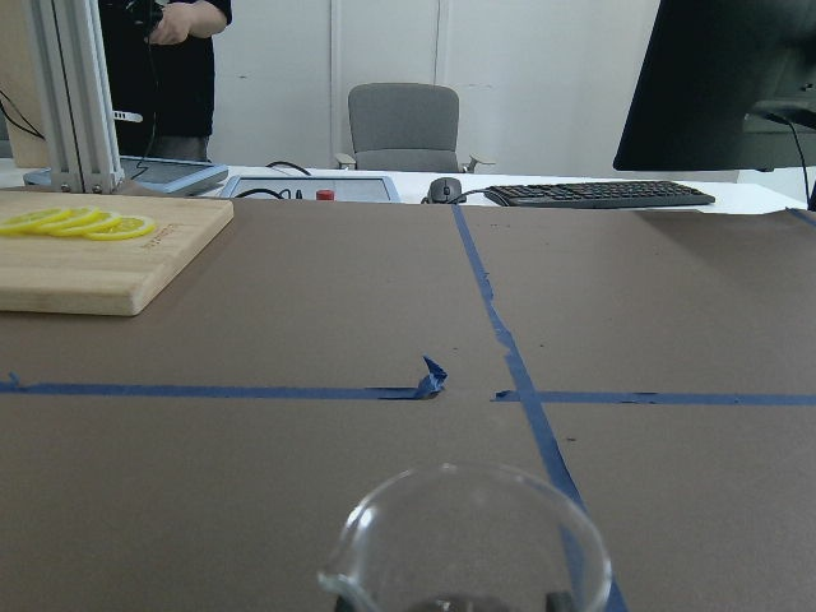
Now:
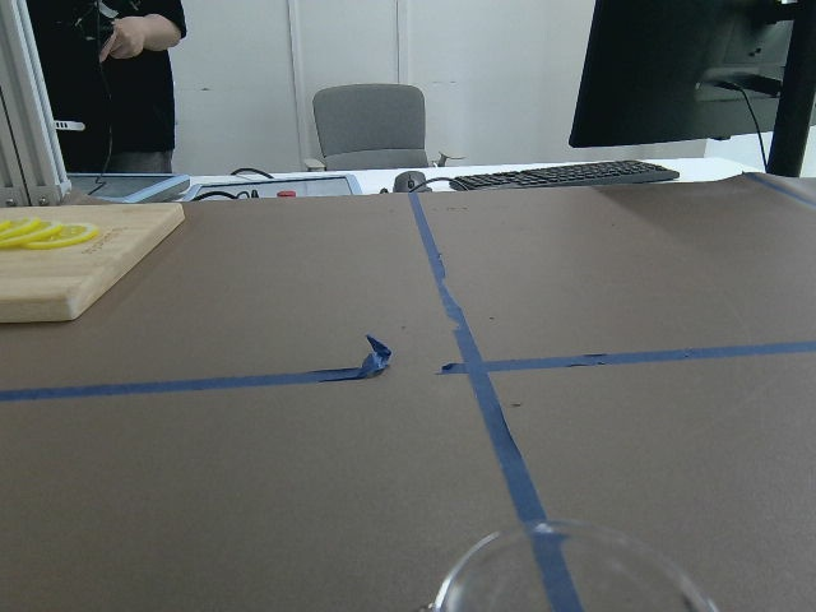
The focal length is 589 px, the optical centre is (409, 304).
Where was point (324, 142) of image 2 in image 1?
[356, 137]
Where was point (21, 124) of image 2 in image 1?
[82, 112]
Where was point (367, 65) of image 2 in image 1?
[405, 64]
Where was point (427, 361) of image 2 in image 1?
[481, 386]
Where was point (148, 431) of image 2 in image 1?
[216, 437]
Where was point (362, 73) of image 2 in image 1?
[399, 71]
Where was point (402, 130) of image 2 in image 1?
[434, 131]
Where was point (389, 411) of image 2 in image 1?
[447, 435]
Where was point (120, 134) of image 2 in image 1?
[160, 118]
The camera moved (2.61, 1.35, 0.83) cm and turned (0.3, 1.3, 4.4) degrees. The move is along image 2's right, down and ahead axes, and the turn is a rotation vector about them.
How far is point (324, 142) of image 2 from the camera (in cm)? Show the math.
Same point in image 1: (356, 137)
Lens distortion: small
Corrected for the turn = (356, 137) rotated by (-0.3, -1.3, -4.4) degrees = (330, 145)
Shift in x = 330 - 324 = 6 px, too small to triangulate
Depth: about 225.2 cm
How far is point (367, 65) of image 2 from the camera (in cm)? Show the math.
Same point in image 1: (405, 64)
Lens distortion: small
Corrected for the turn = (405, 64) rotated by (-0.3, -1.3, -4.4) degrees = (373, 69)
Shift in x = 373 - 367 = 6 px, too small to triangulate
Depth: about 238.9 cm
